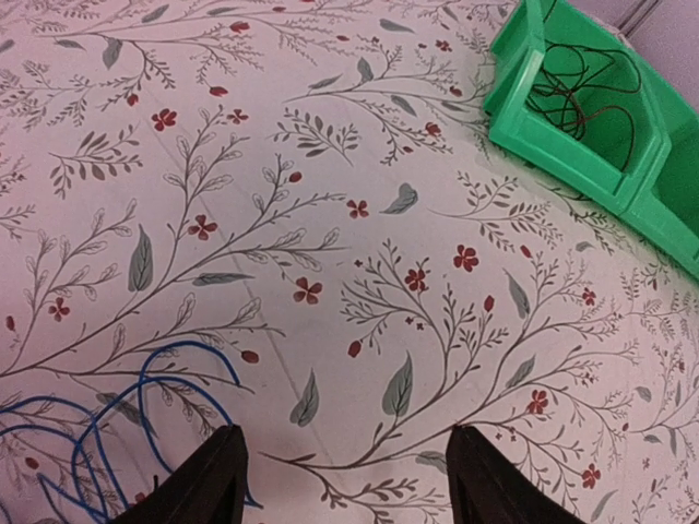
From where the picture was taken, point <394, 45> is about 26.6 cm away.
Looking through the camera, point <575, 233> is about 23.8 cm away.
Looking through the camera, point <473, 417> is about 17.4 cm away.
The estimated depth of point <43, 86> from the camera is 18.6 cm.
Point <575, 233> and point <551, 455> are 15.6 cm apart.
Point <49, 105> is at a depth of 18.2 cm.
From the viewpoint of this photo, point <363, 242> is 19.6 cm away.
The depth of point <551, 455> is 17.5 cm.
